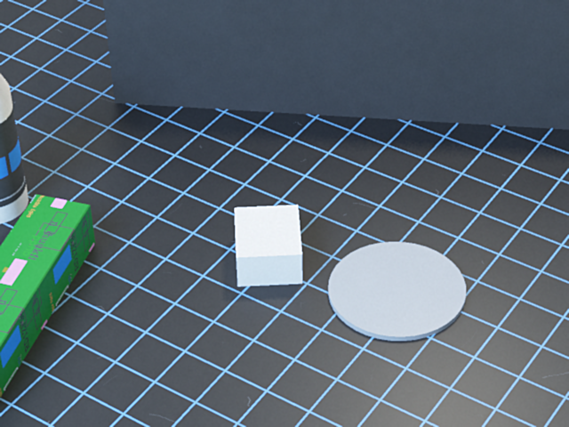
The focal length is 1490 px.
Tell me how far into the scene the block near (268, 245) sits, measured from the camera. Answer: Close to 41.2 inches.
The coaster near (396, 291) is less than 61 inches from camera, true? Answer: Yes.
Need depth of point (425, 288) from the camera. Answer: About 41.2 inches.
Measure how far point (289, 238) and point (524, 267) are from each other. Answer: approx 6.7 inches
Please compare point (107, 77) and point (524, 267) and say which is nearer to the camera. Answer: Point (524, 267) is the nearer one.
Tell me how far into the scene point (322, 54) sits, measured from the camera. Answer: It's about 46.0 inches away.
